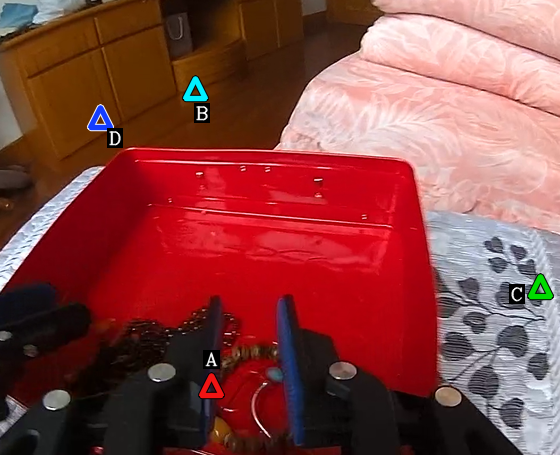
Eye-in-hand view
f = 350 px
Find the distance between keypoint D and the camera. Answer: Approx. 140.9 centimetres
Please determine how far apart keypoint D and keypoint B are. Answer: Approx. 60.0 centimetres
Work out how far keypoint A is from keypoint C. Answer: Approx. 27.5 centimetres
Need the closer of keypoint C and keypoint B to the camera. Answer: Keypoint C
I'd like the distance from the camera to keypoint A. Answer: Approx. 7.8 centimetres
